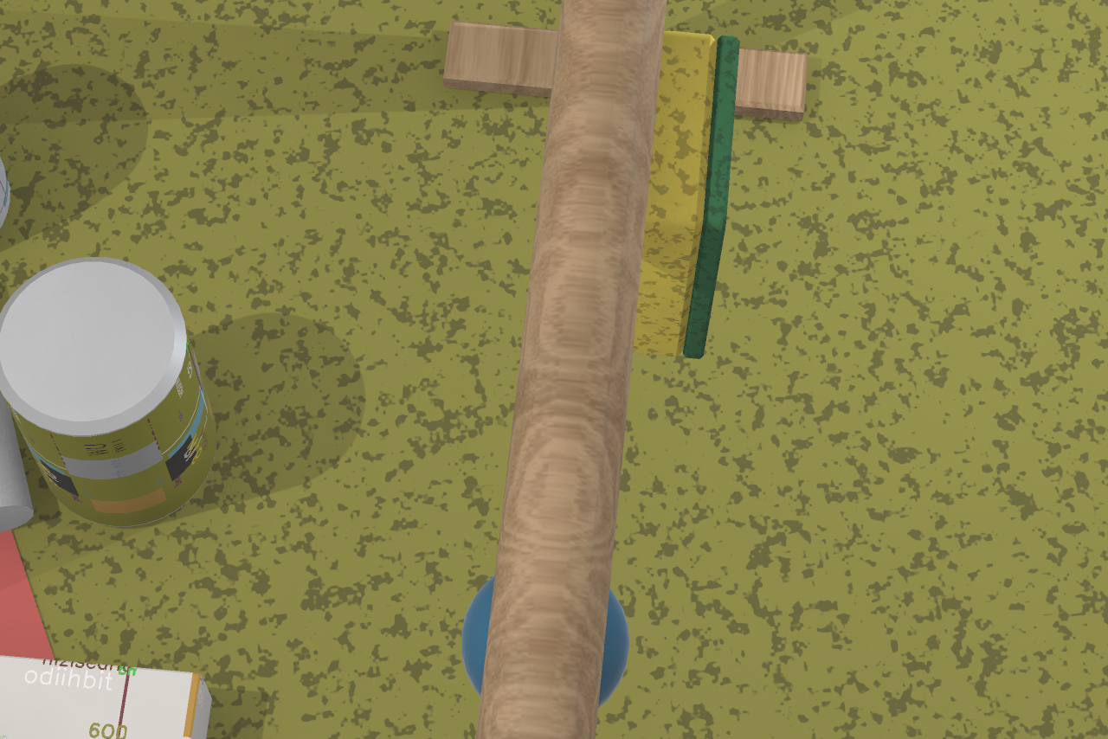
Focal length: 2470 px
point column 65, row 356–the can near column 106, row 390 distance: 22 mm
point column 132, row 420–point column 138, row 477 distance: 52 mm
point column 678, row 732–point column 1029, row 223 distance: 277 mm
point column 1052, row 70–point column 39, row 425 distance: 482 mm
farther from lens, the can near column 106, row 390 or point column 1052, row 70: Point column 1052, row 70
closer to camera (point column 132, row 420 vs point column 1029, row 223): Point column 132, row 420
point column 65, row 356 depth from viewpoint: 928 mm
